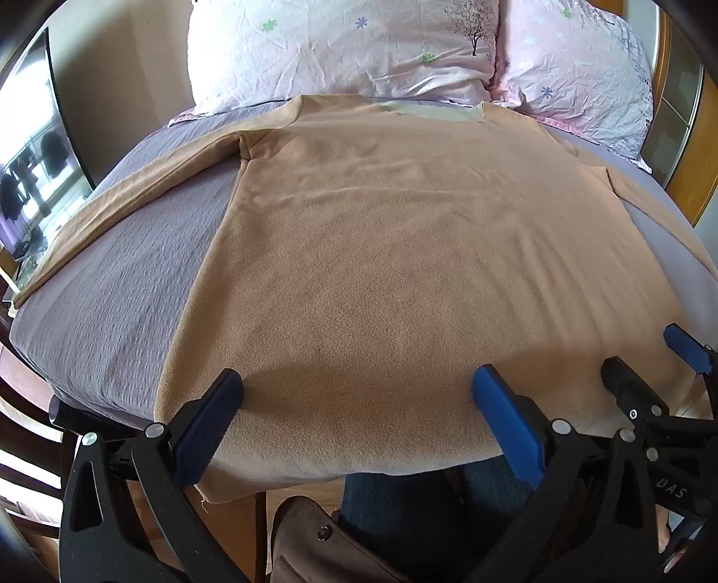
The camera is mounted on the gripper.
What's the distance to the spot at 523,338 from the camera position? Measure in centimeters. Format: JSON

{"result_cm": 12.0}

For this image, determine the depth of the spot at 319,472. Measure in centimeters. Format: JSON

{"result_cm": 9.8}

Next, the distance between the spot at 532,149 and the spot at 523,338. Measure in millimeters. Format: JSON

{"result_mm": 279}

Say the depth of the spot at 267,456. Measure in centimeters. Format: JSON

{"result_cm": 9.5}

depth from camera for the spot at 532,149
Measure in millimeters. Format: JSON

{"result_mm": 260}

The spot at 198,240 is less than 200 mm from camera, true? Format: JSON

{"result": true}

